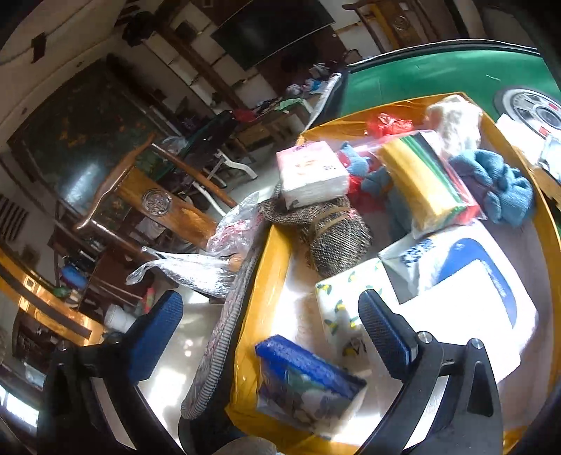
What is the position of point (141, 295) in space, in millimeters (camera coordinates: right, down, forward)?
(-1370, 694, 1952)

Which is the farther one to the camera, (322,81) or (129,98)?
(129,98)

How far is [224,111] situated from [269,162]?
62.2 centimetres

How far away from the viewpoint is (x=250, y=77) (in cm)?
214.5

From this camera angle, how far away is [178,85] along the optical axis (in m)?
2.343

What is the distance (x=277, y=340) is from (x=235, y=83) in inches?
115.14

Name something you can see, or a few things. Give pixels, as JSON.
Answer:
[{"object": "sponge pack", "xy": [429, 180]}, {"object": "white tissue pack", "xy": [466, 298]}, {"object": "blue knit cloth", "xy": [497, 182]}]

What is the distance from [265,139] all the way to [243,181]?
68.7 centimetres

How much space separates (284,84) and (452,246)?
2659mm

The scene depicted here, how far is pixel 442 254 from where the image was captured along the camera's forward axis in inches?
3.58

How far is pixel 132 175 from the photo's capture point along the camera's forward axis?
1.851 feet

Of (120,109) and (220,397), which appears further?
(120,109)

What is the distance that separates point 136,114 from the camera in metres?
2.302

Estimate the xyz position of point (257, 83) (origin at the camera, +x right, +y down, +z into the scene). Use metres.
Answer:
(-0.139, -1.797, 2.195)

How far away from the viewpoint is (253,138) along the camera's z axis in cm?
242.6

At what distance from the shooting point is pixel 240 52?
1806 mm

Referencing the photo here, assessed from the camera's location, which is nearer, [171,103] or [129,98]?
[129,98]

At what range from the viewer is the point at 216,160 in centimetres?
193.7
